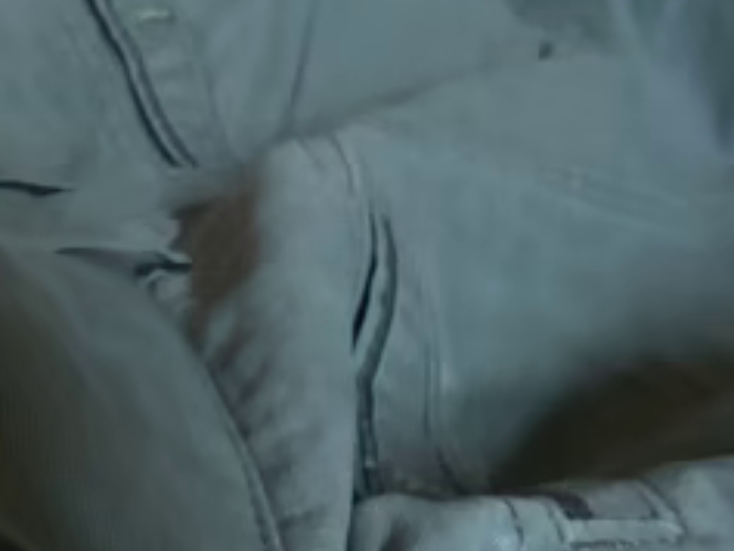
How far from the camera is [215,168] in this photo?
0.358m

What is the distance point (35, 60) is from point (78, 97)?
0.019m

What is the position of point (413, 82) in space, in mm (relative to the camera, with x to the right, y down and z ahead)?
(15, -72, 389)

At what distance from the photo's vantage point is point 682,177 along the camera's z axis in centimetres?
42.0

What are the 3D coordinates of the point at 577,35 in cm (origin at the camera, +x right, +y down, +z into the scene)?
(7.8, -9.2, 40.9)

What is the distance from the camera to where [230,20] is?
14.36 inches

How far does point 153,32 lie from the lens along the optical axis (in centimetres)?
35.2

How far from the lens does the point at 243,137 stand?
364 mm

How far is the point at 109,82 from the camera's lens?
347mm

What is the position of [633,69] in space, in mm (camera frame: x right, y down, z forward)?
(99, -78, 413)

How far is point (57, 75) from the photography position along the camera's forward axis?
34.0 cm

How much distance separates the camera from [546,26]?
0.407 m

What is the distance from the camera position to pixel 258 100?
367 millimetres
